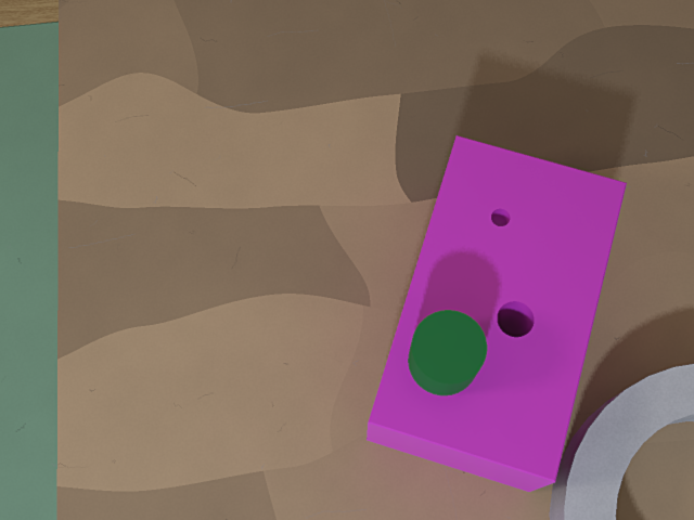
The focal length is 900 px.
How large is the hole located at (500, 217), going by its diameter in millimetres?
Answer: 6 mm.
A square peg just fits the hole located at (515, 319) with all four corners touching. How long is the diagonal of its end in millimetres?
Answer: 12 mm.
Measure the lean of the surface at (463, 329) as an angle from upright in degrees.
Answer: 90°.
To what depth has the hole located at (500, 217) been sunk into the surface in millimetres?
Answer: 6 mm.
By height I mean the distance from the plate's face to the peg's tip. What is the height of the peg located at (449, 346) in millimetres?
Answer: 21 mm.
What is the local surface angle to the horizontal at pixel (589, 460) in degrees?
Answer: 0°.
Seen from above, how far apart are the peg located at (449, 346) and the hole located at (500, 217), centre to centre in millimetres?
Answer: 54 mm.
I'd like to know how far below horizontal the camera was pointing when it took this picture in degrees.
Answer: 72°.
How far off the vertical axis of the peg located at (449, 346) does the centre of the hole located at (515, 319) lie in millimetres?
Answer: 28 mm.
